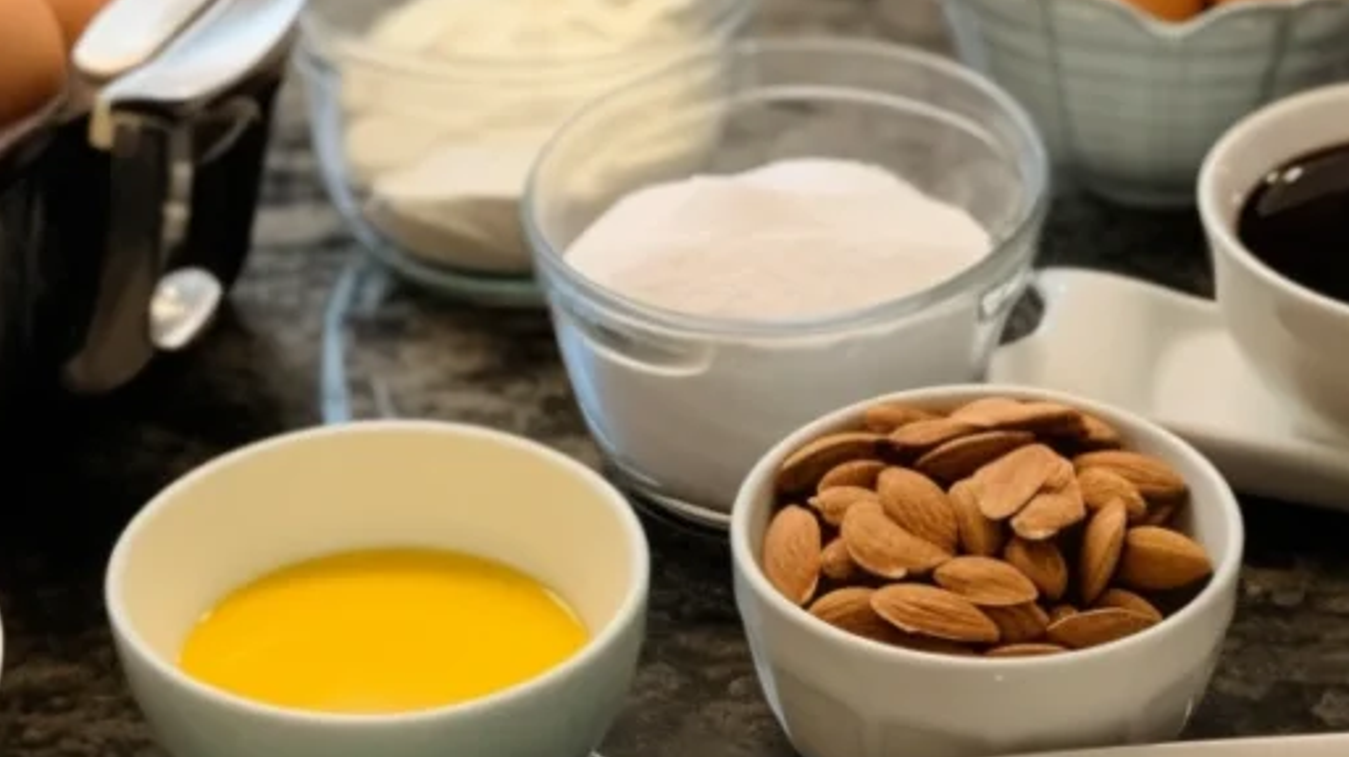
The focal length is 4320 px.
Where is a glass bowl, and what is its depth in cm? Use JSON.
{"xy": [784, 364], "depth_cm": 94.4}
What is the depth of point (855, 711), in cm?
86.7
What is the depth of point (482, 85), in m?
1.06
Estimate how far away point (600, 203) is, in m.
1.03
